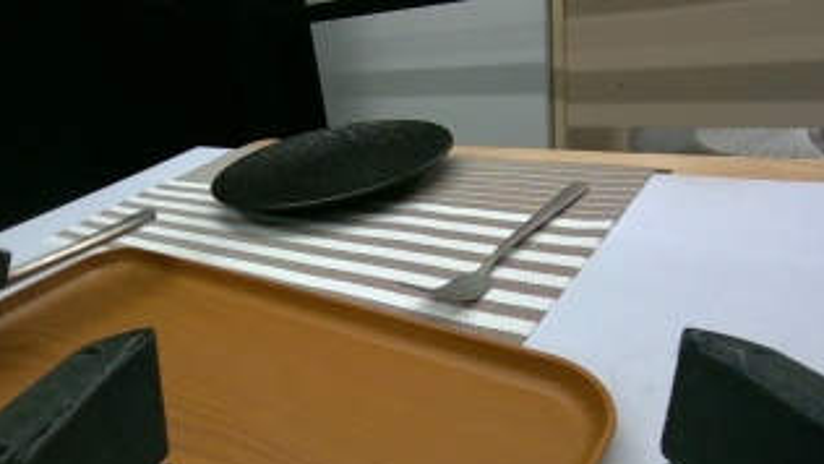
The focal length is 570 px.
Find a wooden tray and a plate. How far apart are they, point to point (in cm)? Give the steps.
Wooden tray: at (387, 441), depth ≈ 21.8 cm
Plate: at (329, 165), depth ≈ 51.2 cm
Gap across the image ≈ 18.6 cm
Depth gap = 51.2 - 21.8 = 29.4 cm
Distance = sqrt(gap across the image^2 + depth gap^2) = sqrt(18.6^2 + 29.4^2) = 34.8 cm
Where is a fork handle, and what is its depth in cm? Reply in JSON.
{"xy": [572, 194], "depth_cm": 37.9}
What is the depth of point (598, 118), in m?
1.40
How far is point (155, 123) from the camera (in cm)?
126.8
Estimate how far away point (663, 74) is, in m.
1.26
